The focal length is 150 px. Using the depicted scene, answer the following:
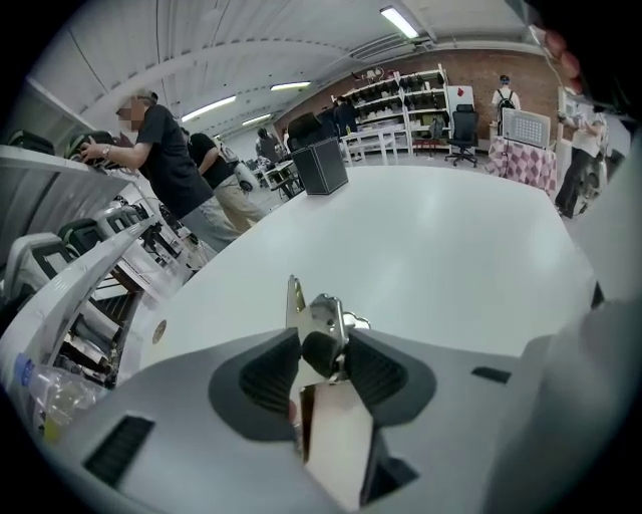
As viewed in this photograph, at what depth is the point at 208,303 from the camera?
227 mm

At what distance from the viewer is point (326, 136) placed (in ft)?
3.64

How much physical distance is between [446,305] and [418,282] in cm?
3.5

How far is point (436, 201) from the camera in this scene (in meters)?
0.21

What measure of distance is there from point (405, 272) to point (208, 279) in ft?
1.19

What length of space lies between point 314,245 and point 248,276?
12.4cm

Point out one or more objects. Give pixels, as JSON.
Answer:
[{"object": "small silvery metal clip", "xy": [318, 324]}, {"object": "shelves", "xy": [98, 266]}]

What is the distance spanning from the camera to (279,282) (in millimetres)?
207

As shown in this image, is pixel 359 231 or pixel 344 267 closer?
pixel 344 267

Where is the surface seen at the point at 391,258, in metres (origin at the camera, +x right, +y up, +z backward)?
(0.084, -0.002, -0.170)

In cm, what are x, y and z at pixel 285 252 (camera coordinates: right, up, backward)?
(-6.0, 0.7, -25.1)

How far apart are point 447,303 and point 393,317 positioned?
5.3cm

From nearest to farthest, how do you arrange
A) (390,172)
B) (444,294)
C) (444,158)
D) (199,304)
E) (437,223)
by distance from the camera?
(444,294), (437,223), (199,304), (390,172), (444,158)

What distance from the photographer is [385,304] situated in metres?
0.14

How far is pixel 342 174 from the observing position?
363 millimetres

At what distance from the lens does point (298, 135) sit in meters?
1.15

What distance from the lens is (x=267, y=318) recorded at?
0.560 feet

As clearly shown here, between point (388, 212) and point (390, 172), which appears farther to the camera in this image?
point (390, 172)
